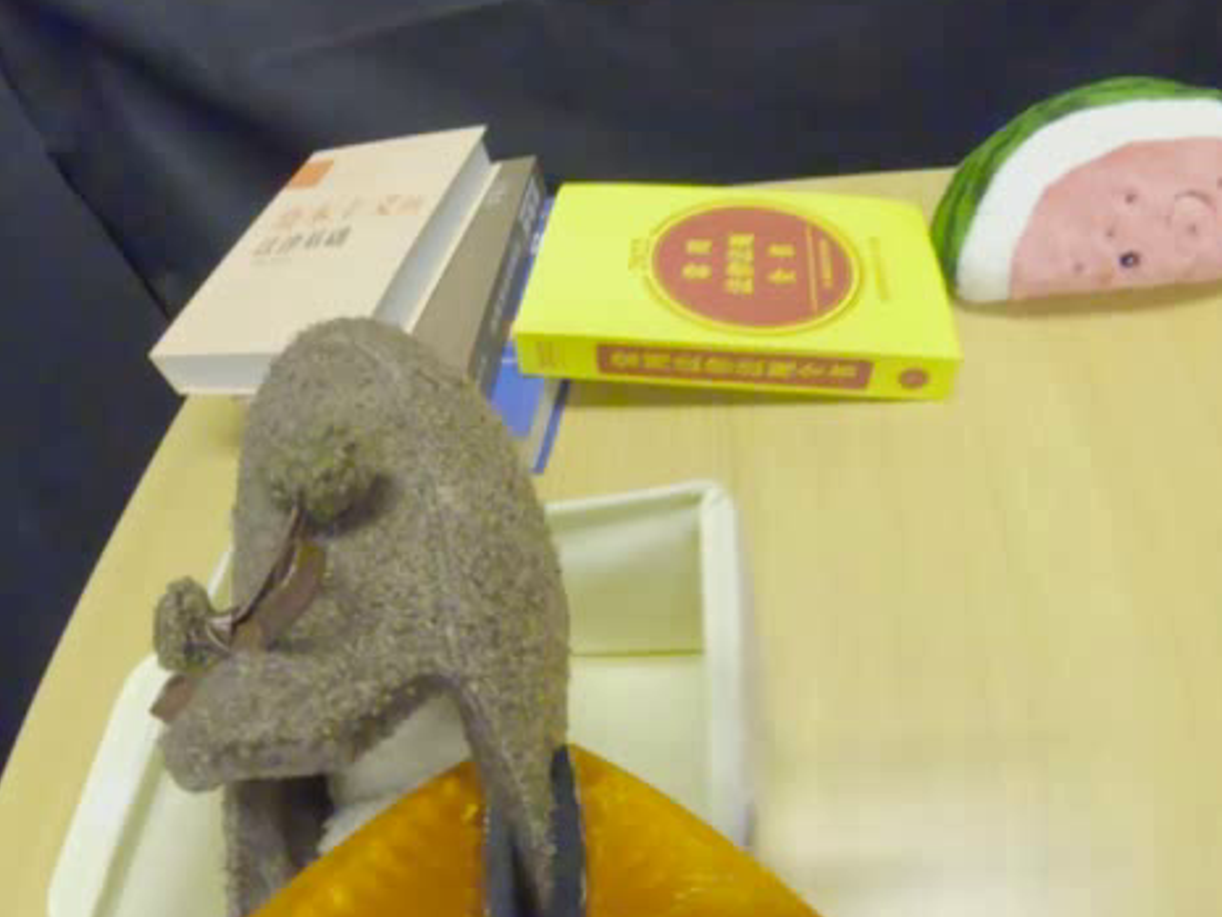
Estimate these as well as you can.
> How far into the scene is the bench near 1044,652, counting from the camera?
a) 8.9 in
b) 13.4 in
b)
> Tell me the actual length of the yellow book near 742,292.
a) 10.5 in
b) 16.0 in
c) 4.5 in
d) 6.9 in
a)
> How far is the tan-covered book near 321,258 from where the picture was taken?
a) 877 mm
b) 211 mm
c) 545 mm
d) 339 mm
c)
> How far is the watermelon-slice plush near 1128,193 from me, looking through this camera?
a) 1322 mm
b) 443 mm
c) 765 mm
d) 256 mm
b)
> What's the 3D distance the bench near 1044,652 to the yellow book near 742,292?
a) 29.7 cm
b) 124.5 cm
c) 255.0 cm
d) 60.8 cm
a)
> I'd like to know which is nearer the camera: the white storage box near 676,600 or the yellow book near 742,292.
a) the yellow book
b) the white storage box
b)
